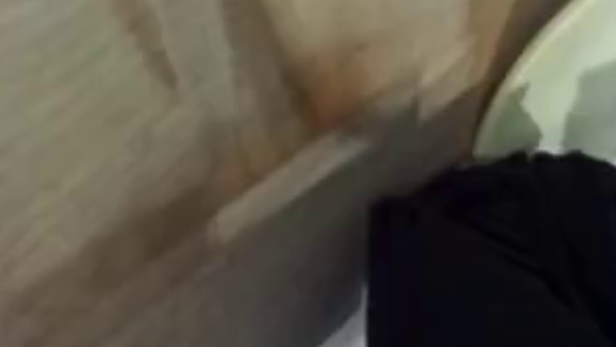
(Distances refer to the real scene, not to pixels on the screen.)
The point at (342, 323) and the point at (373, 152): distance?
4.5 centimeters
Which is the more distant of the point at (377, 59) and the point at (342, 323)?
the point at (342, 323)
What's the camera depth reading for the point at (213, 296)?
13.1 centimeters
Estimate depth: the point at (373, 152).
15.3 centimeters
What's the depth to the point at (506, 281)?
14.2 centimeters
